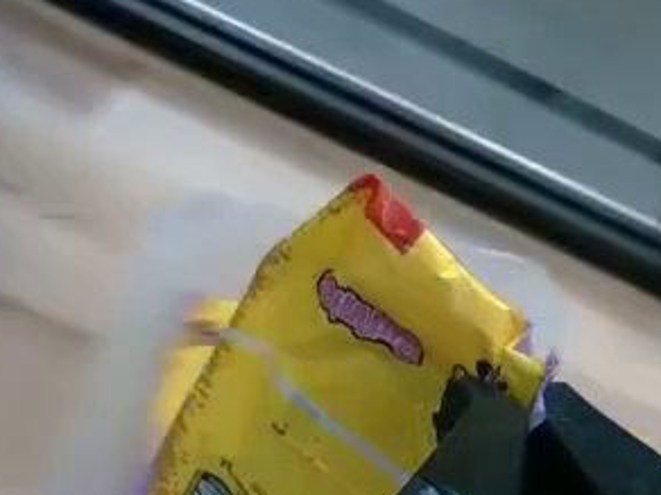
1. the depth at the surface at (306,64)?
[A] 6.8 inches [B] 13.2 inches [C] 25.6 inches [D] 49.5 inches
B
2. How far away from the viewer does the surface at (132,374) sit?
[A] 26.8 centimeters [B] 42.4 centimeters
A
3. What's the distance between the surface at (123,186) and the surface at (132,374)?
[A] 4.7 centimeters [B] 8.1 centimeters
B
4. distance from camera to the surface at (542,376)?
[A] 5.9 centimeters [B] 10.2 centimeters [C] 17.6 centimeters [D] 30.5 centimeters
B
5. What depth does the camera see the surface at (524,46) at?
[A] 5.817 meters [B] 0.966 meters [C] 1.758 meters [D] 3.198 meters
C
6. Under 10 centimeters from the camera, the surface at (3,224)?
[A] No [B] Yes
A
